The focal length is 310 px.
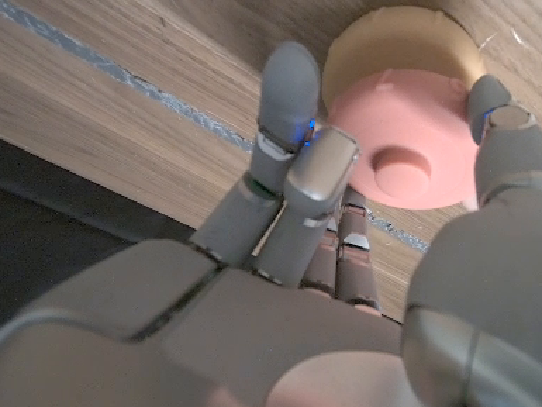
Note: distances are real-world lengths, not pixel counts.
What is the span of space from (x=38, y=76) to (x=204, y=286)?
0.321 meters

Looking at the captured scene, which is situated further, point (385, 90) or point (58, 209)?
point (58, 209)

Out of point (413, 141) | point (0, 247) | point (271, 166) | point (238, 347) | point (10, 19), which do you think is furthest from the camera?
point (0, 247)

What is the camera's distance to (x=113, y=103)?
0.309 m

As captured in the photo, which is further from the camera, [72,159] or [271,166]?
[72,159]

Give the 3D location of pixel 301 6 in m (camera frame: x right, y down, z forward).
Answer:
(0.017, -0.092, 0.163)

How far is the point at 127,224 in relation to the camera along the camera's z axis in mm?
481

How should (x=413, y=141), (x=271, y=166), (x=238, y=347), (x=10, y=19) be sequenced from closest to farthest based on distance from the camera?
1. (x=238, y=347)
2. (x=271, y=166)
3. (x=413, y=141)
4. (x=10, y=19)

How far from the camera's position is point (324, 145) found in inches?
3.60

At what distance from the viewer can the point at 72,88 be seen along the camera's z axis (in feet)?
1.035

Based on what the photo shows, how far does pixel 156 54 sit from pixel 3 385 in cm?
21.8

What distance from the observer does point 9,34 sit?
288 millimetres

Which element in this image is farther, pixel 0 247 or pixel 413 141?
pixel 0 247

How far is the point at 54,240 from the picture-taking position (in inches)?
17.83

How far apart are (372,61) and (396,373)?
0.127m

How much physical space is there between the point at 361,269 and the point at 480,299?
0.085 metres

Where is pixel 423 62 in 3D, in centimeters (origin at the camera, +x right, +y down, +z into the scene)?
(6.7, -5.7, 12.8)

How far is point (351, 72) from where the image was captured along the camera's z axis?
0.149 meters

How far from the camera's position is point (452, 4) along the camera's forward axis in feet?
0.422

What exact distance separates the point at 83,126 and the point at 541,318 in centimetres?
40.1

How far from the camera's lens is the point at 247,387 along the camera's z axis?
0.055m

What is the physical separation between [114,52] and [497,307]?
0.908 feet

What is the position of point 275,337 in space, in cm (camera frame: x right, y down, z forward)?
(0.1, 2.4, 6.3)
